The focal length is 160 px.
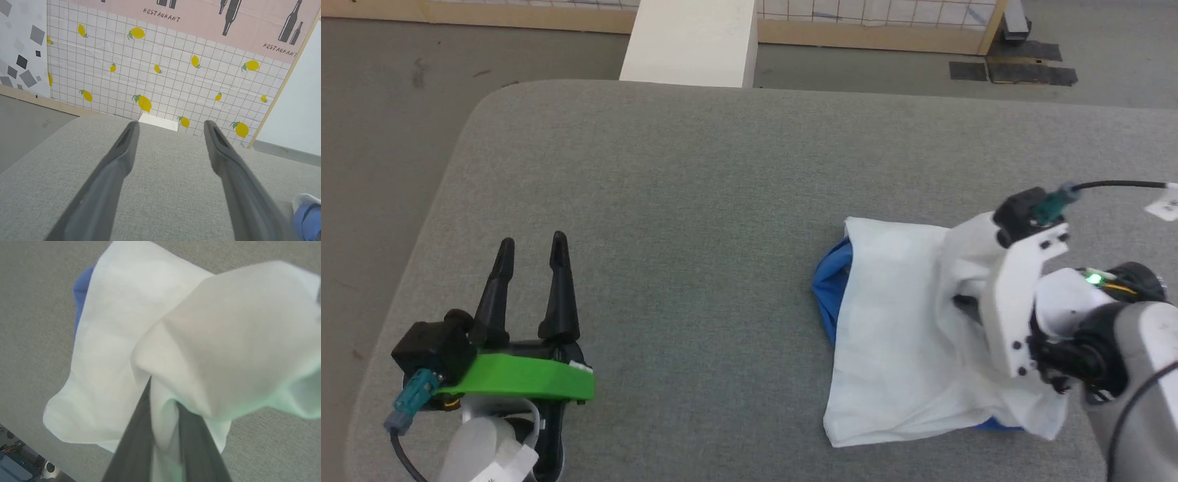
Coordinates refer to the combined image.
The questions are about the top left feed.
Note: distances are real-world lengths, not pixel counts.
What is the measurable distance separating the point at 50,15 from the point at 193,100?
2.833 feet

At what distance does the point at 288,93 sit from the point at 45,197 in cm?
127.8

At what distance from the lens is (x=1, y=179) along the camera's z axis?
0.790ft

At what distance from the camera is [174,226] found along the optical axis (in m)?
0.225

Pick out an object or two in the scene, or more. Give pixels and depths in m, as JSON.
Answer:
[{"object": "tiled wall panel", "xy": [168, 77], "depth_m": 0.879}]

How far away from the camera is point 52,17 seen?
807mm

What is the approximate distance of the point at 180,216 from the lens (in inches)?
9.42

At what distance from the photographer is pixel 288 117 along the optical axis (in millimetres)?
1075

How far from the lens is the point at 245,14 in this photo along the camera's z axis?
0.711 metres

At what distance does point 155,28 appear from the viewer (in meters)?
0.779

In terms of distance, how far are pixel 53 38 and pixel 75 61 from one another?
15.6cm

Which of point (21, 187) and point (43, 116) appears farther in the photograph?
point (43, 116)

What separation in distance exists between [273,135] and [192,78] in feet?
2.570

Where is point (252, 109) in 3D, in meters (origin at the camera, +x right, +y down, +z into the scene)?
(0.513, -0.060, 0.899)

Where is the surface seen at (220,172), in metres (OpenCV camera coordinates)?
(0.035, 0.030, 0.096)

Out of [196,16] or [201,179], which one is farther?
[196,16]

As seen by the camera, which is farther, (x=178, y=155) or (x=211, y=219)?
(x=178, y=155)

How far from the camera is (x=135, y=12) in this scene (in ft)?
2.474
